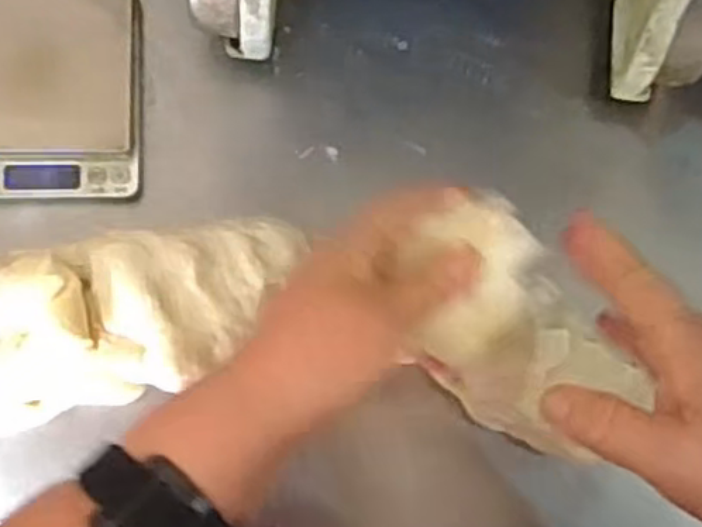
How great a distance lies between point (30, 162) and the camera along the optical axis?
0.524 metres

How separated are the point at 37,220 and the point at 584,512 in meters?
0.359

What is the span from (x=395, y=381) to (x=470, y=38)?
8.43 inches

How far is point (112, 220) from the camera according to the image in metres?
0.528

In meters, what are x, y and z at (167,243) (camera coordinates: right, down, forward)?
(-0.092, -0.010, 0.467)

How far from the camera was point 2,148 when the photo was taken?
524 millimetres

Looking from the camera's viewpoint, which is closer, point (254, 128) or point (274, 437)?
point (274, 437)

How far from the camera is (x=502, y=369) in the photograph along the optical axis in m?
0.472

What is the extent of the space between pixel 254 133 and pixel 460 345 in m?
0.215

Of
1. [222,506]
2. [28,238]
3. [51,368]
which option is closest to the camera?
[222,506]

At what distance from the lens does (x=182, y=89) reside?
556 millimetres

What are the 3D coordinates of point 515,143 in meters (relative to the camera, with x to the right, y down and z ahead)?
(0.098, -0.071, 0.553)

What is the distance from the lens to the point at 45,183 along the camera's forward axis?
0.525 meters

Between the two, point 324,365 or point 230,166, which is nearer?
point 324,365

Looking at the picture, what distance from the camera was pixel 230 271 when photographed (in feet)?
1.530

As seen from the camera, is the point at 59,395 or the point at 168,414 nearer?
the point at 168,414

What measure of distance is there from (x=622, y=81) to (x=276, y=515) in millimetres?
331

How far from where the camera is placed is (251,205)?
0.540 meters

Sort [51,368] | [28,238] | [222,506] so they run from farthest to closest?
[28,238], [51,368], [222,506]

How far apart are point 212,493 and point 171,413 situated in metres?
0.034

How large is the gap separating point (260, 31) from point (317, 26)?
6.2 centimetres

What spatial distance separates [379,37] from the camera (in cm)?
56.5

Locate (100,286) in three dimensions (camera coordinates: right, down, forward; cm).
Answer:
(-12.5, 1.2, 46.5)
